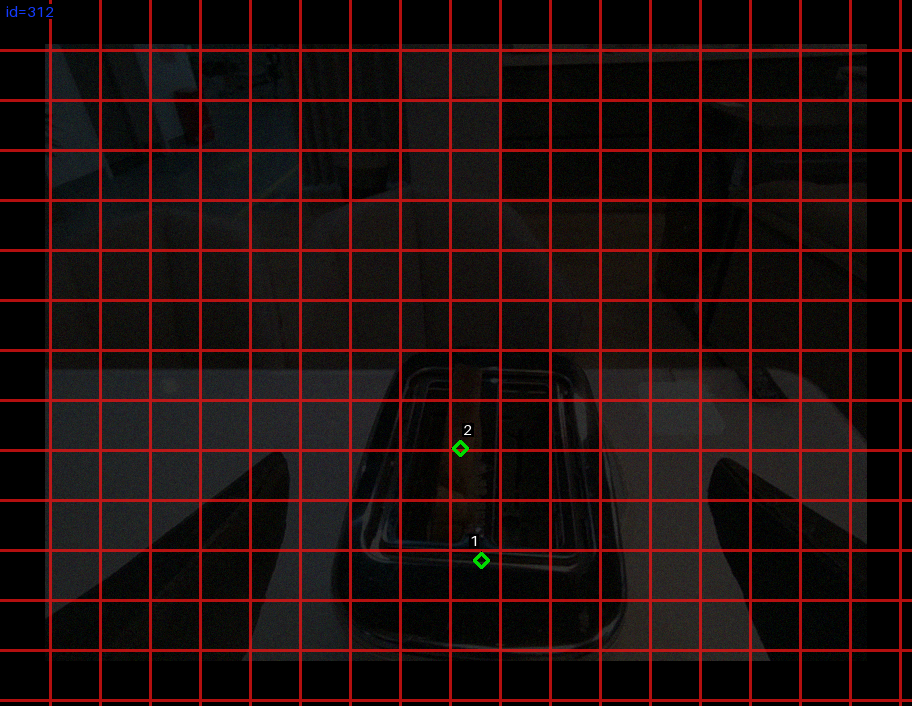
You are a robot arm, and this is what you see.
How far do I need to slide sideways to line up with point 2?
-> 0.6 cm left
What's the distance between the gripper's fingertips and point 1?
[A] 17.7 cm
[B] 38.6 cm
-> [A] 17.7 cm
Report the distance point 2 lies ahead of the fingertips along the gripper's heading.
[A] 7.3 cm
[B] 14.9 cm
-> [B] 14.9 cm
